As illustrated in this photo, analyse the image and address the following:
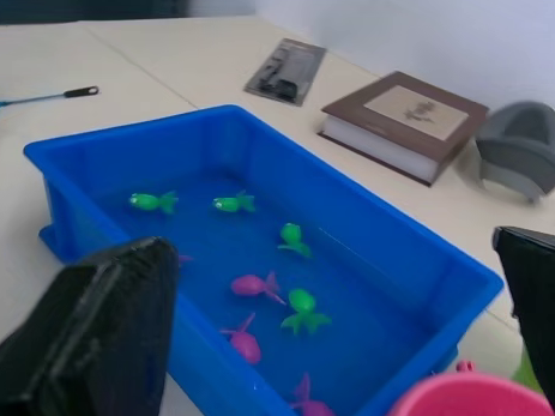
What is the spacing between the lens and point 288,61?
30.79 inches

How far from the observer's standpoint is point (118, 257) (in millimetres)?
77

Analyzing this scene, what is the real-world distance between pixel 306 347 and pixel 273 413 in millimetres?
104

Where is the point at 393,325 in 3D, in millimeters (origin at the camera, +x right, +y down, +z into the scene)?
(83, 84, 328)

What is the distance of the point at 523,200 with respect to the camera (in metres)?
0.551

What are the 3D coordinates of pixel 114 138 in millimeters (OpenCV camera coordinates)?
(-118, -50, 353)

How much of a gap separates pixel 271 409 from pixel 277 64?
652 millimetres

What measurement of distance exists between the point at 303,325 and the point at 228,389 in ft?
0.321

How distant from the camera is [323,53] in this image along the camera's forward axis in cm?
83.9

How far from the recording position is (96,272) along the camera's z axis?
0.072 metres

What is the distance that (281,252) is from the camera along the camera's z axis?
0.377 metres

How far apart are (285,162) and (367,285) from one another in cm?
12.4

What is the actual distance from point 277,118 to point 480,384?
0.476 metres

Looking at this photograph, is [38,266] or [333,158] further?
[333,158]

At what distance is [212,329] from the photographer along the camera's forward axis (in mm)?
230

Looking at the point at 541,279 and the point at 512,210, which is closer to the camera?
the point at 541,279

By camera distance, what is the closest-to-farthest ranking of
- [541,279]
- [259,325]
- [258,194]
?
[541,279] < [259,325] < [258,194]

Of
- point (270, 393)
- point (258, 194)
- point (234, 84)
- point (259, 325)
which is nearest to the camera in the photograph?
point (270, 393)

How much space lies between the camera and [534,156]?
1.765 ft

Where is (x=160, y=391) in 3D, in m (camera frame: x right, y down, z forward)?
(-0.021, 0.034, 0.086)

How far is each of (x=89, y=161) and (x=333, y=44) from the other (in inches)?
24.64

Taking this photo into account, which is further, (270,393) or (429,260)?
(429,260)

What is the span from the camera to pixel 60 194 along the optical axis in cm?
30.2
